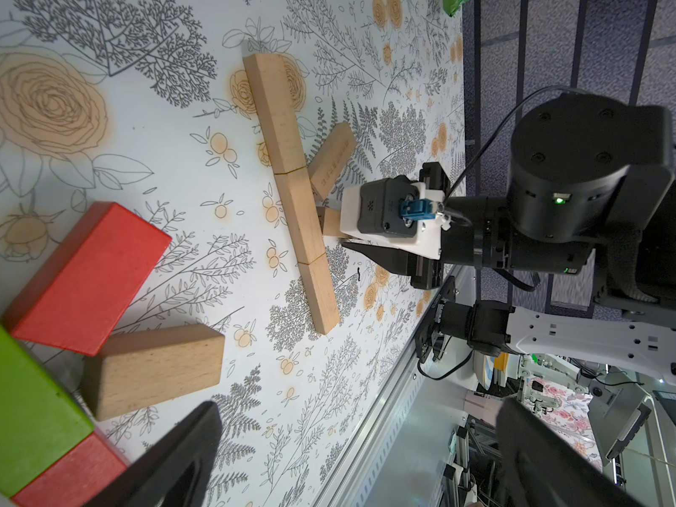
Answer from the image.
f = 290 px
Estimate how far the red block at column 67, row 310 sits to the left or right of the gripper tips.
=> Estimate: 12 centimetres to the left.
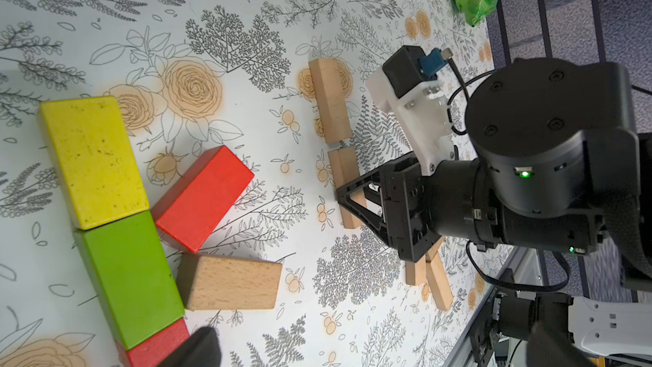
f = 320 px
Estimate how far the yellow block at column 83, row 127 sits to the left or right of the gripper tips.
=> Estimate: 14 centimetres to the left.
